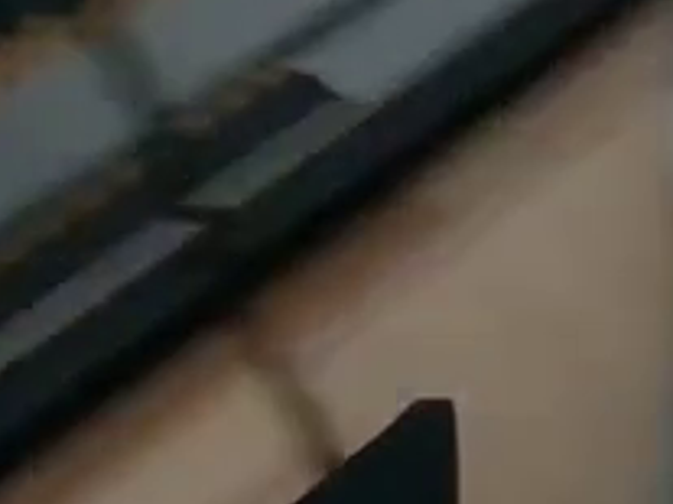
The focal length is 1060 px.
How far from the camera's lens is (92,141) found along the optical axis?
64.52 inches

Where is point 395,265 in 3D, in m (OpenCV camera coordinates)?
(0.016, 0.004, 0.283)

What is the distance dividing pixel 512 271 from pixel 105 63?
1.616m

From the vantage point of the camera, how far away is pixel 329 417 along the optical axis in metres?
0.206

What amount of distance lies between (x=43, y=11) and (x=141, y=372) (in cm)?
172.4

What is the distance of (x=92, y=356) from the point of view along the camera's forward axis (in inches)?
10.61

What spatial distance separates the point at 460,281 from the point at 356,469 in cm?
13.5

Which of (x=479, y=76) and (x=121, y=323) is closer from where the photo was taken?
(x=121, y=323)

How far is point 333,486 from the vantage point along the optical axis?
85 mm

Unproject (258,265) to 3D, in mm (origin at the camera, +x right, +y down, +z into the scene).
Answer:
(-19, 4, 283)

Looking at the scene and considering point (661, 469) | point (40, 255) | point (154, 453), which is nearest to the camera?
point (661, 469)

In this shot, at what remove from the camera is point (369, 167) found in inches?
11.49

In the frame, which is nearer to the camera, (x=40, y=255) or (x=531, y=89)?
(x=531, y=89)

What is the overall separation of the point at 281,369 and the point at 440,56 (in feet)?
0.344

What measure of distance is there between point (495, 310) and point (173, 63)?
5.130 ft

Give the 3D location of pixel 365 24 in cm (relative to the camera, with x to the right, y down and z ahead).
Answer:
(5.2, -35.7, 168.1)

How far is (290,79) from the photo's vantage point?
1.628m

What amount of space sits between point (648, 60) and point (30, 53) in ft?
5.369

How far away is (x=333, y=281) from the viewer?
28.4 cm

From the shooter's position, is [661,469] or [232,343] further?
[232,343]

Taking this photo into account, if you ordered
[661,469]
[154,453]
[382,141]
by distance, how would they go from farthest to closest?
[382,141]
[154,453]
[661,469]

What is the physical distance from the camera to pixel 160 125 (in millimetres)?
1628

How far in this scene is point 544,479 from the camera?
0.187 m
